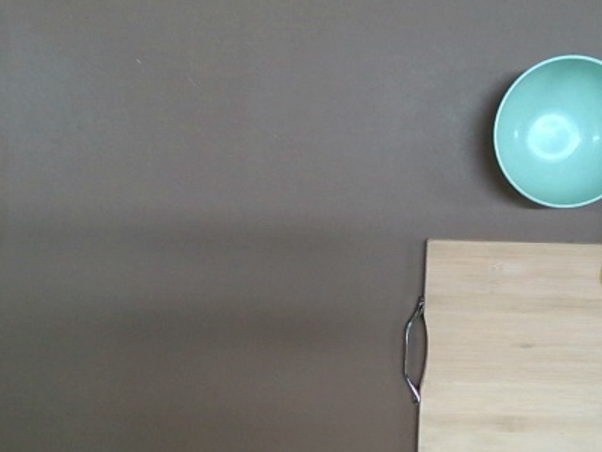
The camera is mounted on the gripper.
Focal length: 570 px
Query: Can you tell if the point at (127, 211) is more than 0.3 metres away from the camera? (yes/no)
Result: Yes
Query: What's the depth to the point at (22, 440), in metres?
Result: Maybe 0.655 metres.
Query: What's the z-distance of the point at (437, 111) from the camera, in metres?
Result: Somewhere near 0.556 metres.
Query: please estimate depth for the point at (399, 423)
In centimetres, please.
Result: 59.1 centimetres, roughly.
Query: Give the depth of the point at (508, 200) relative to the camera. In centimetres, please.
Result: About 55.4 centimetres.
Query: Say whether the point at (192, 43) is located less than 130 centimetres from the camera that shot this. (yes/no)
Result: Yes
